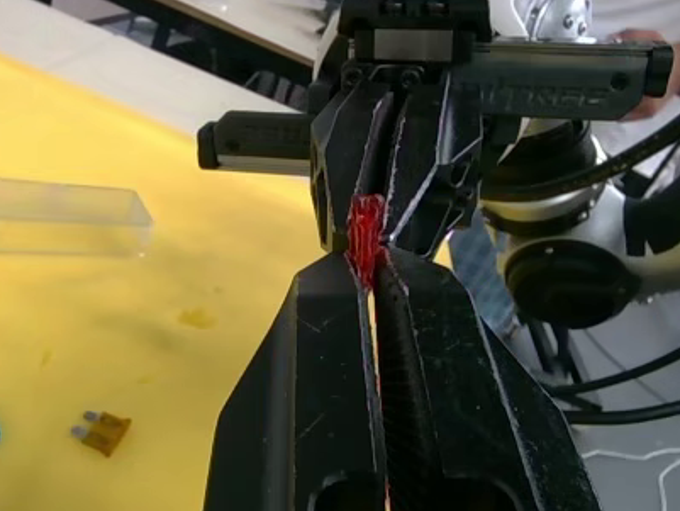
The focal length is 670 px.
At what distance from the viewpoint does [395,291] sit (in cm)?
8.0

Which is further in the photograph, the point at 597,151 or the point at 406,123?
the point at 597,151

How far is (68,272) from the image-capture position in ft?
1.109

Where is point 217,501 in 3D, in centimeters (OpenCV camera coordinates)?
(-1.1, 2.2, 6.0)

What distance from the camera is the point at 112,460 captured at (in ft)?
0.837

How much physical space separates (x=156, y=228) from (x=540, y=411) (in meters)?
0.365

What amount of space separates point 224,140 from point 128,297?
16.4cm

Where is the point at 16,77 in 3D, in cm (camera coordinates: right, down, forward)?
(-26.7, -14.7, 52.4)

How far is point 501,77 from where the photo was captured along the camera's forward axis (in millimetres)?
154

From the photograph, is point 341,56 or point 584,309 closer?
point 341,56

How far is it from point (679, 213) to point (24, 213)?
13.43 inches

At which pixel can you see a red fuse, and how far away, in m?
(363, 236), 0.099 m

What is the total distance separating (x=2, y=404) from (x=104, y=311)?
78mm

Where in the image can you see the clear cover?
(58,219)

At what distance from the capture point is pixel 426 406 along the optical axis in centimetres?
6.4

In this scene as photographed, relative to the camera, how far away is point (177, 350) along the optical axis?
324mm

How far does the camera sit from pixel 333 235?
0.110 meters

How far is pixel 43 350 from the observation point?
0.944ft

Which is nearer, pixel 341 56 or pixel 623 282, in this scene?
pixel 341 56

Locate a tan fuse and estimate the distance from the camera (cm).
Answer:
(100, 433), 26.1 cm
